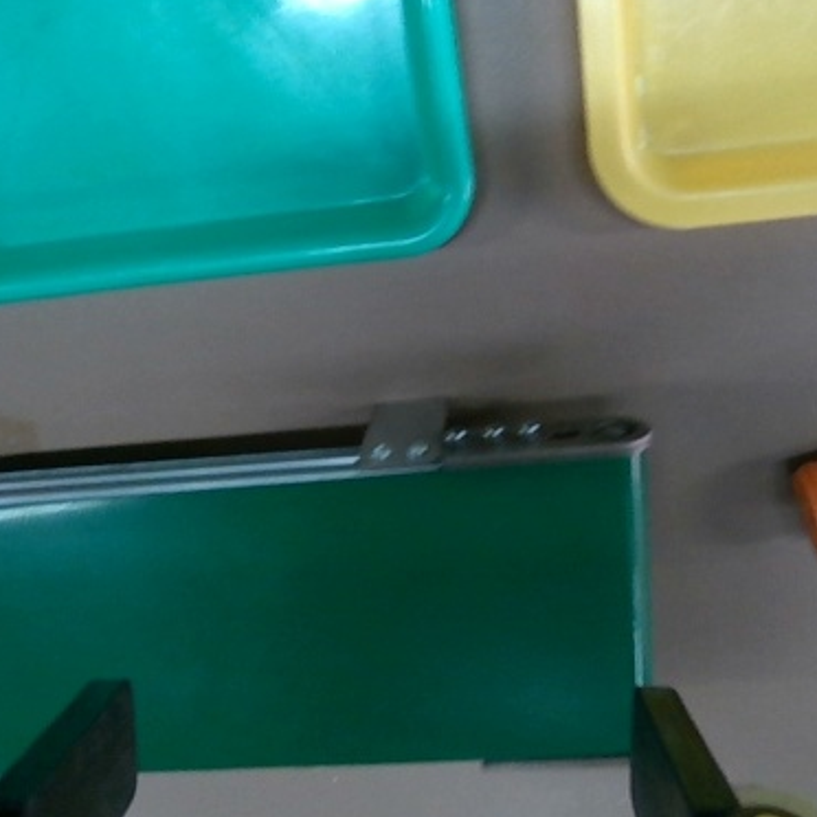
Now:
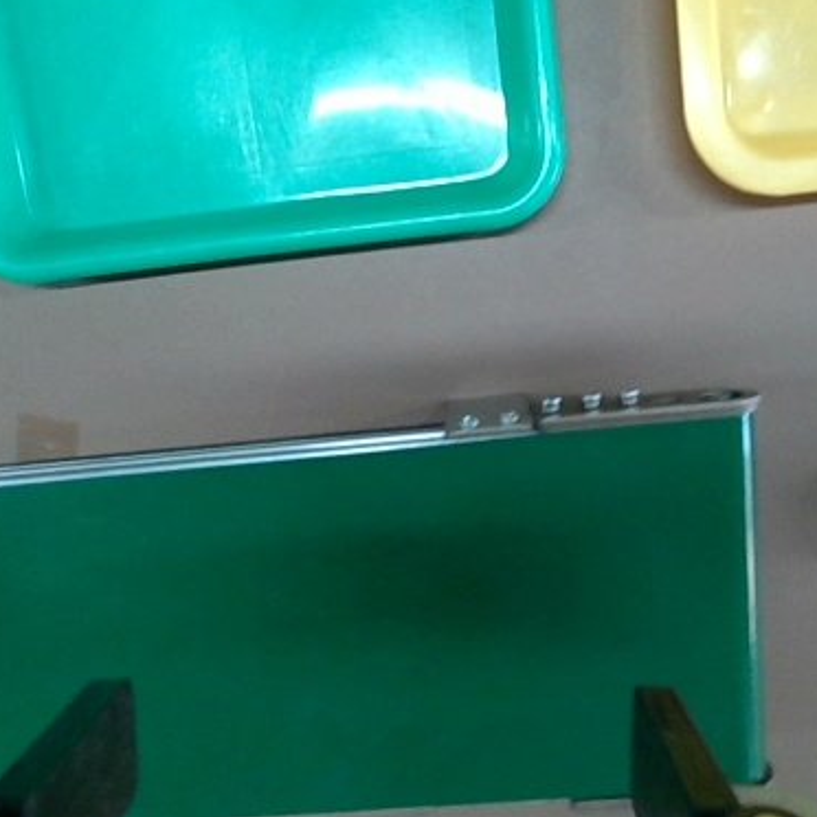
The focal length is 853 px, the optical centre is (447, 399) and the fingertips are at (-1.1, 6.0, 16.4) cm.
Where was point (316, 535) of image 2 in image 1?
[241, 551]
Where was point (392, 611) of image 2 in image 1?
[314, 612]
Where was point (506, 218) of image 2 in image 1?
[418, 246]
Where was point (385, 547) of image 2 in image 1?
[305, 561]
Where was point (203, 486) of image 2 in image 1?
[117, 512]
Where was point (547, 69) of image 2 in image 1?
[453, 104]
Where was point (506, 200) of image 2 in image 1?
[417, 230]
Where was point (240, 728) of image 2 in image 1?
[181, 703]
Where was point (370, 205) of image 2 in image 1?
[289, 230]
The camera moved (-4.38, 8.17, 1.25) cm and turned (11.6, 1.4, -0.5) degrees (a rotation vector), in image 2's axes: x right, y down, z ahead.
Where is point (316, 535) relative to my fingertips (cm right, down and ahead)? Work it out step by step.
Same point in image 1: (241, 551)
Lens distortion: small
With the camera's turn undone = (241, 551) rotated by (-11.6, -1.4, 0.5) degrees = (204, 738)
Parallax in y = 738 - 535 = 203 px
Pixels from centre = 738 - 399 = 339 px
Depth = (focal length * move down - pixels from centre * move ahead) / parallax = (853 * 8.17 - 339 * 1.25) / 203 = (6969.01 - 423.75) / 203 = 6545.26 / 203 = 32.2 cm
Right of the camera = (x - centre x) * depth / focal length = (316 - 447) * 32.2 / 853 = -4.9 cm
Down from the camera = (y - centre y) * depth / focal length = (535 - 399) * 32.2 / 853 = 5.1 cm
Offset = (right, down, depth) - fingertips = (-4.9, 5.1, 32.2) - (-1.1, 6.0, 16.4) = (-3.8, -0.9, 15.8) cm
Between the fingers? no
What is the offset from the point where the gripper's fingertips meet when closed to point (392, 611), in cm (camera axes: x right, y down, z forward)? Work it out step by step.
Same point in image 1: (314, 612)
Lens distortion: small
With the camera's turn undone = (314, 612) rotated by (-11.6, -1.4, 0.5) degrees = (279, 808)
Parallax in y = 808 - 611 = 197 px
Pixels from centre = 808 - 399 = 409 px
Depth = (focal length * move down - pixels from centre * move ahead) / parallax = (853 * 8.17 - 409 * 1.25) / 197 = (6969.01 - 511.25) / 197 = 6457.76 / 197 = 32.8 cm
Right of the camera = (x - centre x) * depth / focal length = (392 - 447) * 32.8 / 853 = -2.1 cm
Down from the camera = (y - centre y) * depth / focal length = (611 - 399) * 32.8 / 853 = 8.2 cm
Offset = (right, down, depth) - fingertips = (-2.1, 8.2, 32.8) - (-1.1, 6.0, 16.4) = (-1.0, 2.2, 16.4) cm
Between the fingers? no
